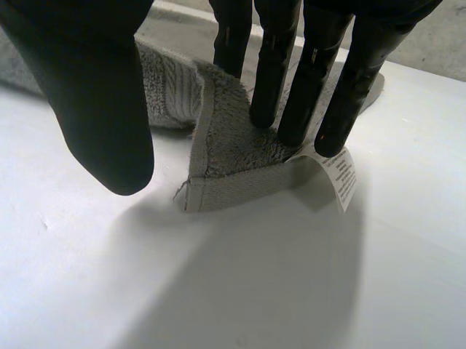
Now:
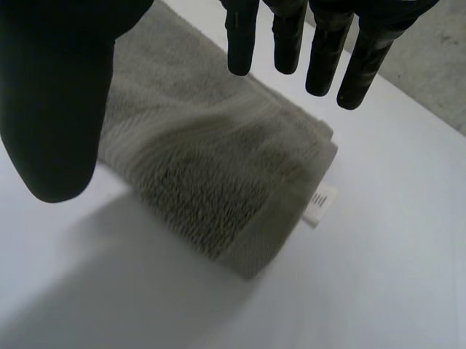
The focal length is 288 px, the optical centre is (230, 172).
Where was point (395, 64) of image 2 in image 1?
[414, 50]
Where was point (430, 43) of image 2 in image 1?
[446, 19]
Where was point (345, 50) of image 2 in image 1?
hidden
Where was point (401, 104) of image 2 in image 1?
[438, 83]
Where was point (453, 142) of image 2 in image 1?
out of view
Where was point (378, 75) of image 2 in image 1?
[400, 65]
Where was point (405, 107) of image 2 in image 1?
[443, 85]
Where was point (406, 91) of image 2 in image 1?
[436, 71]
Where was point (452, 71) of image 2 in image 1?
out of view
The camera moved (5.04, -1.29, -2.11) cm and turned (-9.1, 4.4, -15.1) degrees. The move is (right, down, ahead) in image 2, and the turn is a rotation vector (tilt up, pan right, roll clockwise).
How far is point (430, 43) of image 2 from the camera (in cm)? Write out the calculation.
Match in image 1: (446, 19)
Lens distortion: small
Corrected for the turn = (446, 19) rotated by (9.1, -4.4, 15.1) degrees = (468, 30)
Parallax in x = 468 - 430 = 38 px
Pixels from centre = 468 - 230 = 238 px
Depth = (focal length * move right - pixels from centre * move ahead) / parallax = (288 * 5.04 - 238 * (-2.11)) / 38 = (1451.52 - (-502.18)) / 38 = 1953.7 / 38 = 51.4 cm
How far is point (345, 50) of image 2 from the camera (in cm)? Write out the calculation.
Match in image 1: hidden, so can't triangulate
Estimated depth ~ 59.1 cm
